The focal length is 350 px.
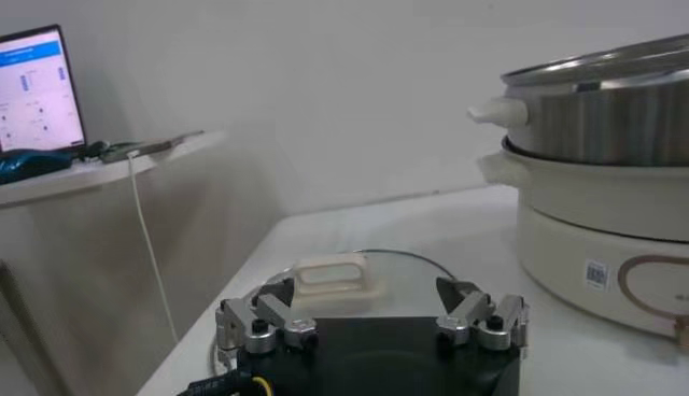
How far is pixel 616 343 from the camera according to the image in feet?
0.94

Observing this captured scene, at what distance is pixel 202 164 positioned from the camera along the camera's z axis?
2.542 ft

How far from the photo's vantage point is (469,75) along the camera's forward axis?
0.65 meters

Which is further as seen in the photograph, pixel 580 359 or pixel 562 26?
pixel 562 26

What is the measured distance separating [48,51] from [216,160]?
0.36m

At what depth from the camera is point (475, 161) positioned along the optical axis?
697 mm

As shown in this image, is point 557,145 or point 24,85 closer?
point 557,145

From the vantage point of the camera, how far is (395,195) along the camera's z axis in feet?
2.43

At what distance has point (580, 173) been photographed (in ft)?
0.92

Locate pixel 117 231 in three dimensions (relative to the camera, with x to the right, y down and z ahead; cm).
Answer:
(-56.6, 7.5, 86.3)

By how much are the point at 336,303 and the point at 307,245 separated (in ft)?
0.75

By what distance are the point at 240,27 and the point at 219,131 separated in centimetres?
20.6

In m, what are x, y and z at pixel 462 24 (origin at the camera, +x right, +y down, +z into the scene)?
(0.203, -0.314, 0.623)

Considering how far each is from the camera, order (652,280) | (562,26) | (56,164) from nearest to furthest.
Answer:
(652,280) → (56,164) → (562,26)

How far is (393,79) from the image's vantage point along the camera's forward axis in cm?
66.9

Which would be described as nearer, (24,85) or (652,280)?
(652,280)

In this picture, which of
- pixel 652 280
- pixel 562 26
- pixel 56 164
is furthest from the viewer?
pixel 562 26

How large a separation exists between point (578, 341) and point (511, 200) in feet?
1.15

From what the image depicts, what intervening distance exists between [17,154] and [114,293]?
1.960 ft

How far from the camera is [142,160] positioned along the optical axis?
0.41m

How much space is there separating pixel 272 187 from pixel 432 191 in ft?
1.11

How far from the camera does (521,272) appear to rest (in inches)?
16.05

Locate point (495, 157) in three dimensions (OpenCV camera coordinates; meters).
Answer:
(0.156, -0.046, 0.372)
